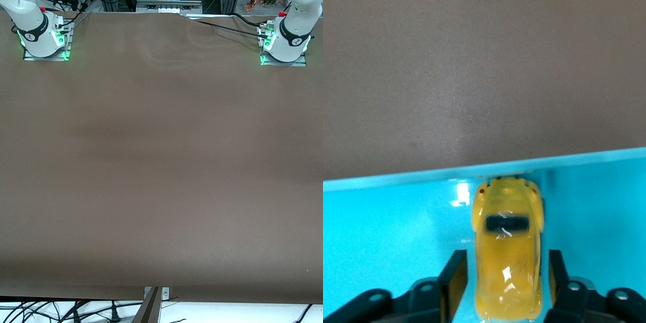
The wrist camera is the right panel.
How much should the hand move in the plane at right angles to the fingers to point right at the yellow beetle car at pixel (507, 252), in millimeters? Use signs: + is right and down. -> [2, -18]
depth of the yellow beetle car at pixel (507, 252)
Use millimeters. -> 137
